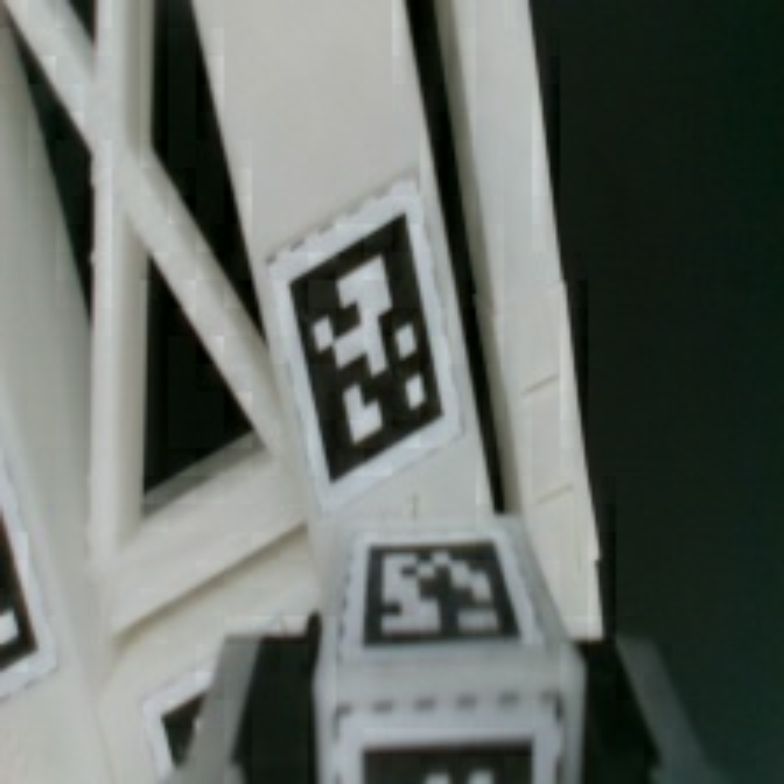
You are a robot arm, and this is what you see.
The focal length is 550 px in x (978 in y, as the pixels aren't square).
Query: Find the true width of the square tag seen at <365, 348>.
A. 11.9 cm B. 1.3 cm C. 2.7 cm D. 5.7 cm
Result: C. 2.7 cm
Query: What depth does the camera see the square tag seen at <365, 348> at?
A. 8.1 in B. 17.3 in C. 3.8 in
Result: C. 3.8 in
